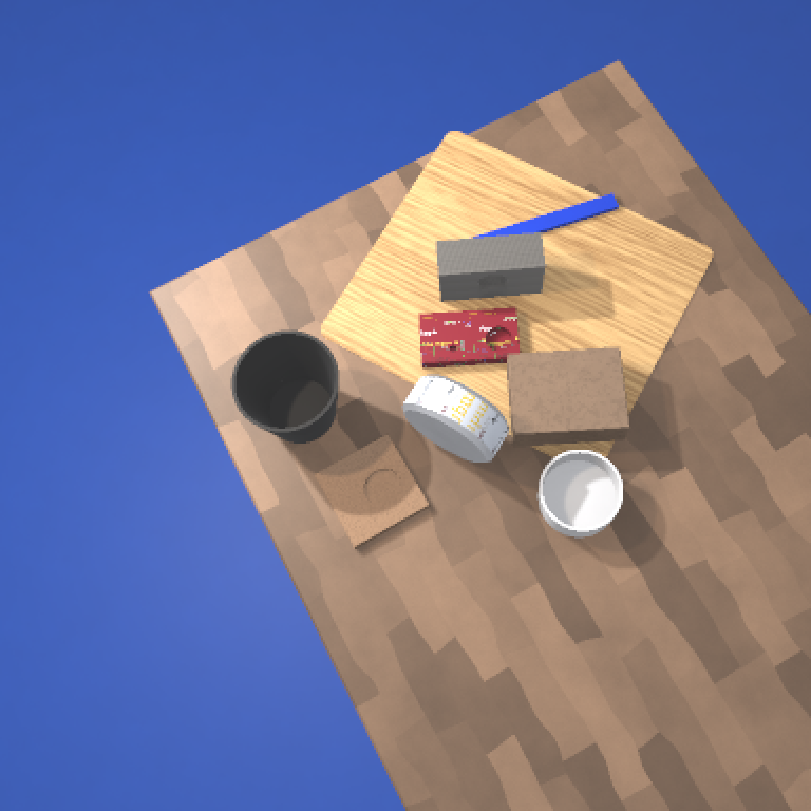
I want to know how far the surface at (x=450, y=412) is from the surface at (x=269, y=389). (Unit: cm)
About 17.9 cm.
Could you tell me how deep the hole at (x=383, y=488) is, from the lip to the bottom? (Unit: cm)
About 0.4 cm.
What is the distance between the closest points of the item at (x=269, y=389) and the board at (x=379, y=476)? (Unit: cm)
About 2.7 cm.
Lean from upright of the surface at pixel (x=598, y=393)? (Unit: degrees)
About 90 degrees.
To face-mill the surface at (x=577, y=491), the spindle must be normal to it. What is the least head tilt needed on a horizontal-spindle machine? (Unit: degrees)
About 90 degrees.
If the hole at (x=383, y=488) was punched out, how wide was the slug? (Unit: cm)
About 3.3 cm.
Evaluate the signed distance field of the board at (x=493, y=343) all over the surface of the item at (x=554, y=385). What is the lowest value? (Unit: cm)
About 0.6 cm.
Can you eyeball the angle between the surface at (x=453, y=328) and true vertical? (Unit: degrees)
About 90 degrees.
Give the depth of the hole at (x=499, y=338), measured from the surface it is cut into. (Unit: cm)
About 0.9 cm.
